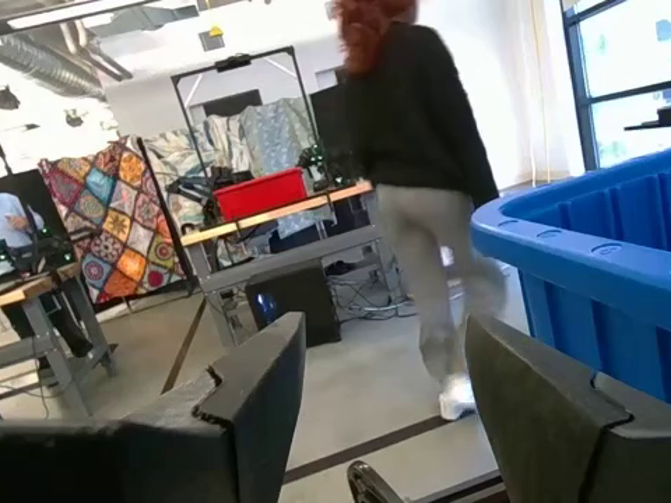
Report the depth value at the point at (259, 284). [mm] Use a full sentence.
Along the camera's viewing axis, the point at (259, 284) is 2746 millimetres out.
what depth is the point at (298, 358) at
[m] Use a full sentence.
Looking through the camera, the point at (298, 358) is about 0.093 metres away.
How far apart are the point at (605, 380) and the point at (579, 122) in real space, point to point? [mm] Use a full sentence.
The Euclidean distance from the point at (605, 380) to the point at (579, 122) measures 6097 millimetres.
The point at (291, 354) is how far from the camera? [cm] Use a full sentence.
The camera is separated from the point at (291, 354) by 8.5 centimetres.
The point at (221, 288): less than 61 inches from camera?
nope
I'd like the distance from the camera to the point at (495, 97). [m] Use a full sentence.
The camera sees the point at (495, 97) at a depth of 5.302 metres.
